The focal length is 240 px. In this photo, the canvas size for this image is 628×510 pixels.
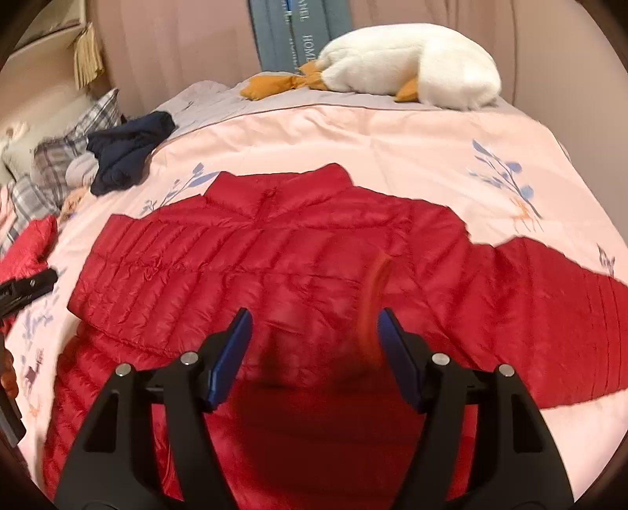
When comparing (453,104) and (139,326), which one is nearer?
(139,326)

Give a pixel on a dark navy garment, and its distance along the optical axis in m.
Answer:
[126, 149], 0.445 m

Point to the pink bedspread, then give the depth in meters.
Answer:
(353, 133), 0.406 meters

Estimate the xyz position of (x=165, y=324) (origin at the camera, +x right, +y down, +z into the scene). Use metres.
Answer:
(-0.118, 0.059, 0.159)

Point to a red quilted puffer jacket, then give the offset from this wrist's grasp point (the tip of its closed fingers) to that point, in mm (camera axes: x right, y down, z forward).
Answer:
[298, 255], offset (-13, -32, 53)

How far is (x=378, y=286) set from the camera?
0.162 metres

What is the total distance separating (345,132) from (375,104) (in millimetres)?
109

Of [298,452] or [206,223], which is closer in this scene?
[298,452]

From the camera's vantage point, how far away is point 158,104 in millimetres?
1011

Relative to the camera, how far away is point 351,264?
17.2cm

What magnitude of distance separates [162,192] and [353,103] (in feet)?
1.394

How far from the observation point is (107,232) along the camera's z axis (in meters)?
0.245

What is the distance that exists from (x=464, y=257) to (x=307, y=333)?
0.137m

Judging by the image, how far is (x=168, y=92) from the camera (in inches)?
38.35

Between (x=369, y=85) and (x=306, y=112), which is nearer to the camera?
(x=306, y=112)

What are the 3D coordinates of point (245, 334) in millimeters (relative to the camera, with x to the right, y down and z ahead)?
(-32, 39, 103)

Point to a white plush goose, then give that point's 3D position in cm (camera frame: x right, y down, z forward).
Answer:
[408, 63], at (21.1, -41.7, 39.0)

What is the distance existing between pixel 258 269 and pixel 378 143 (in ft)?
1.086

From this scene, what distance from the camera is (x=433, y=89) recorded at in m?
0.378

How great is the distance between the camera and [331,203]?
0.244m

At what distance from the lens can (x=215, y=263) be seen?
19.2cm
